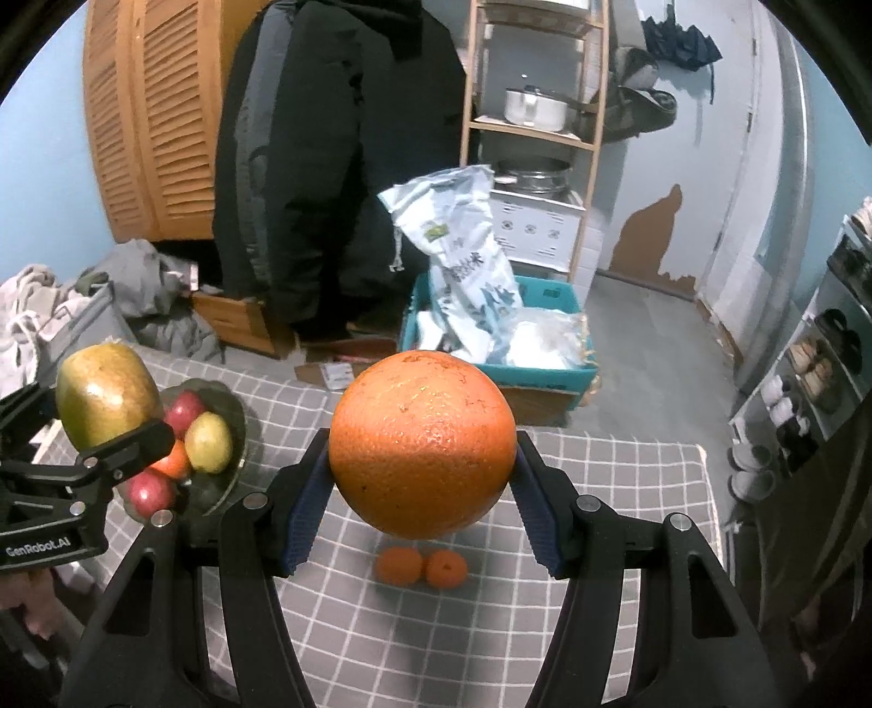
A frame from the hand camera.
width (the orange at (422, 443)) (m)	0.057
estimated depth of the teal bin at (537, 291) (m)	0.728
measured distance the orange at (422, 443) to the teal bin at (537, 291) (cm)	71.4
